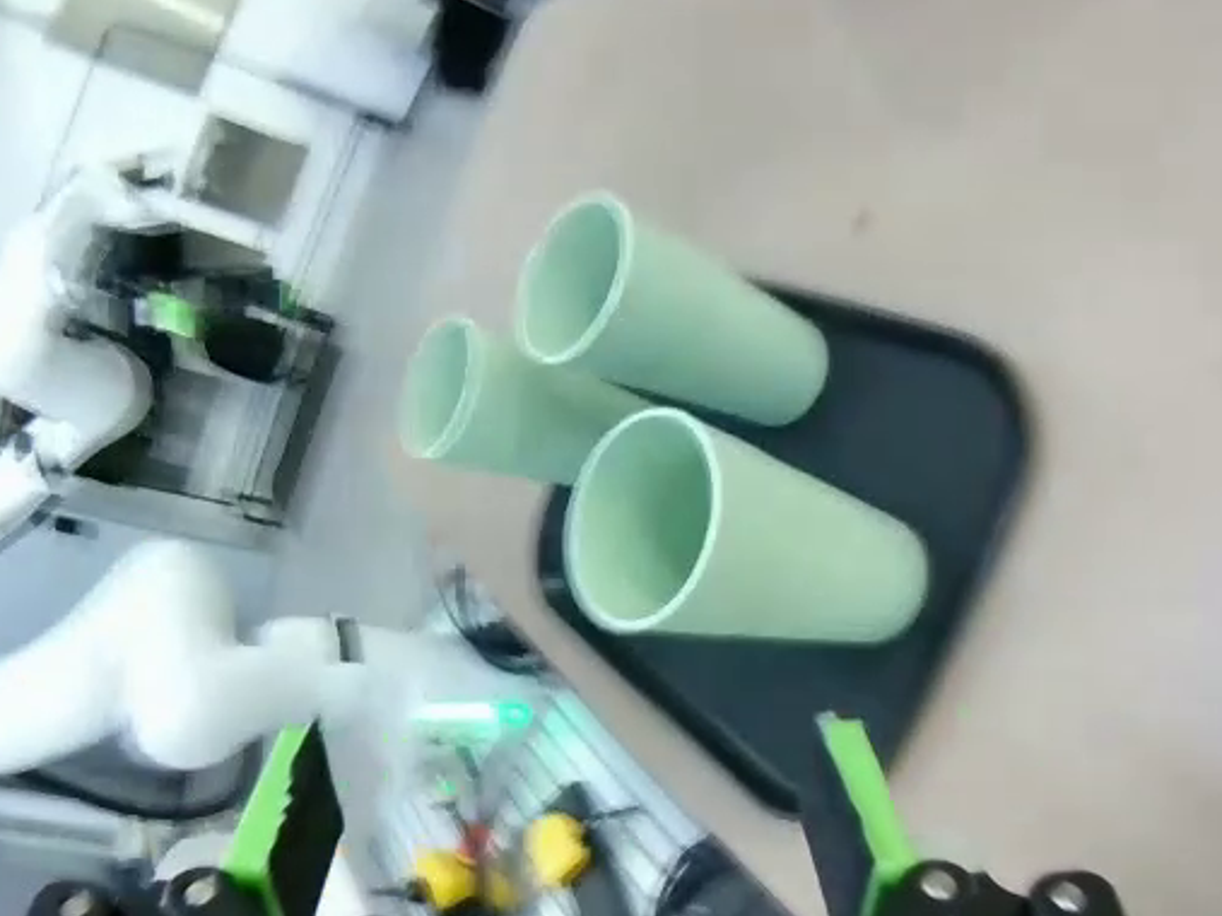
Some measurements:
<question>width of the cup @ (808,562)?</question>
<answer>3.0 inches</answer>
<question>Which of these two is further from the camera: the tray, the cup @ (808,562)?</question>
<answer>the tray</answer>
